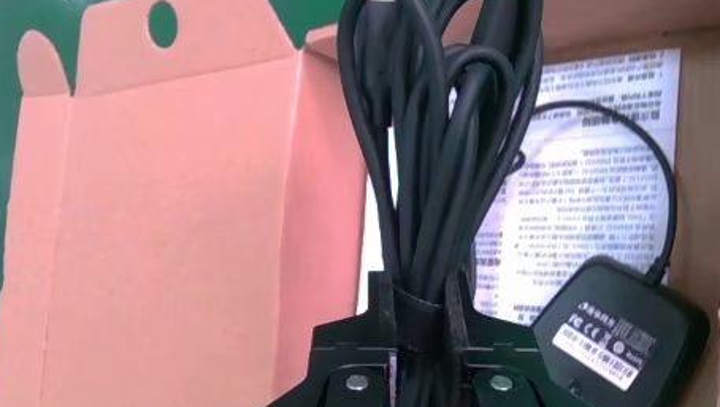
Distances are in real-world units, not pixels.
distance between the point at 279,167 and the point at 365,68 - 0.176 m
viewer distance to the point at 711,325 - 0.231 m
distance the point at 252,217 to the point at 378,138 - 0.184 m
